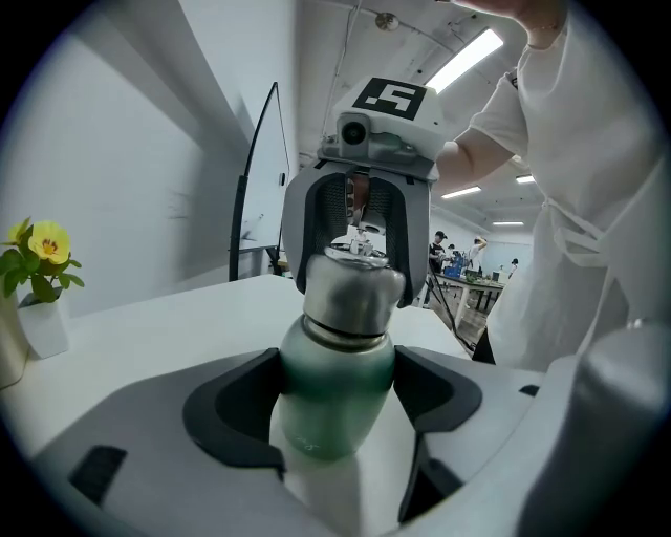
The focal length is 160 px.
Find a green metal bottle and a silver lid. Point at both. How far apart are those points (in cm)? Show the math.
Green metal bottle: pixel (333, 394), depth ~ 7.7 cm
Silver lid: pixel (355, 286), depth ~ 7.6 cm
Difference in the image plane ~ 6.4 cm
Depth difference = 7.7 - 7.6 = 0.1 cm
Straight-line distance = sqrt(difference in the image plane**2 + depth difference**2) = sqrt(6.4**2 + 0.1**2) = 6.4 cm
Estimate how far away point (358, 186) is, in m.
0.133
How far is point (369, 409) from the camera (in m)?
0.083
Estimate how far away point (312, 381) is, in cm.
7.8
